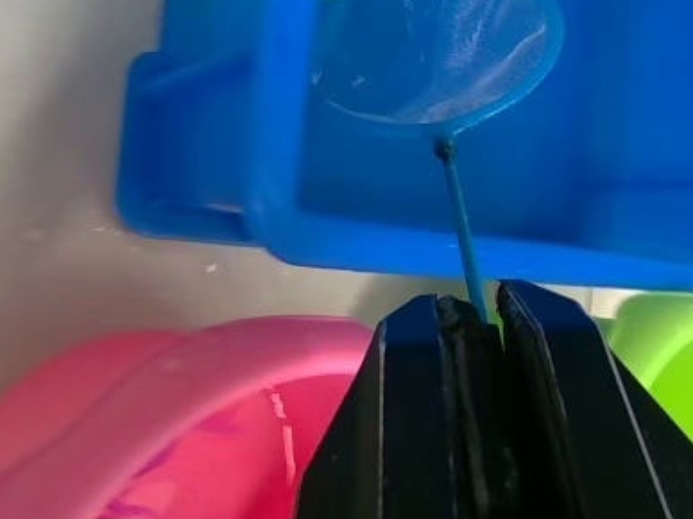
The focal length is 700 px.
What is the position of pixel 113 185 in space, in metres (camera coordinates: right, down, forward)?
(-0.059, -0.019, 0.187)

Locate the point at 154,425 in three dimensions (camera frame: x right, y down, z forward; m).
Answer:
(-0.030, 0.026, 0.115)

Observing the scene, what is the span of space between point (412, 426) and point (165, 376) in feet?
0.23

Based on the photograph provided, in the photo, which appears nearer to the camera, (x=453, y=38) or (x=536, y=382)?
(x=536, y=382)

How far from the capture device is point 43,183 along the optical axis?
17.9cm

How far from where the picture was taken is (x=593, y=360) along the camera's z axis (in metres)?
0.07

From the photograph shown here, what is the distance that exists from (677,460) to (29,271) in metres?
0.16

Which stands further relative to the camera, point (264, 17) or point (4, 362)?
point (4, 362)

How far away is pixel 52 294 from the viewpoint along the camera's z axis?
0.18m

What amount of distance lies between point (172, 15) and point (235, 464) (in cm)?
12.3

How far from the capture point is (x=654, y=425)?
60 millimetres

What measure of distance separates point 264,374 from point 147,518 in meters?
0.09

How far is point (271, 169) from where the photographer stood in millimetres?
122

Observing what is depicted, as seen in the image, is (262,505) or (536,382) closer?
(536,382)

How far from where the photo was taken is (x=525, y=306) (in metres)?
0.08

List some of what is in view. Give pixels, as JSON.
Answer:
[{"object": "net", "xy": [434, 38]}]

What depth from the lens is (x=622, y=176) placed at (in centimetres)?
25.2

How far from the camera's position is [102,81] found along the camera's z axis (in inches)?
7.27
